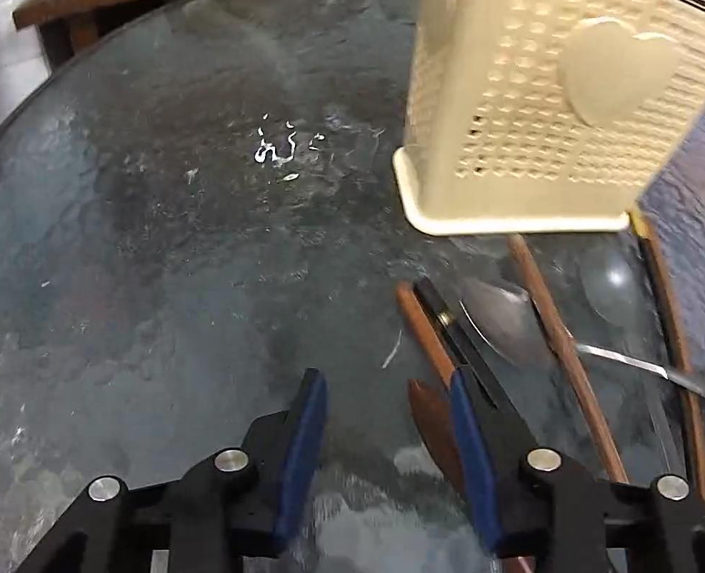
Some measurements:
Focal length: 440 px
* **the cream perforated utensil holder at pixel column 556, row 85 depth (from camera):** 13.4 centimetres
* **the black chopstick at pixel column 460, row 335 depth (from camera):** 17.2 centimetres
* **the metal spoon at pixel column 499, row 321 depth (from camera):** 18.2 centimetres
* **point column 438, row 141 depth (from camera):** 16.4 centimetres
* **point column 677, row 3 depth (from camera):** 9.6 centimetres
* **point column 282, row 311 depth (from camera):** 18.0 centimetres
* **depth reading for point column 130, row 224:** 20.1 centimetres
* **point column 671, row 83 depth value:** 12.9 centimetres
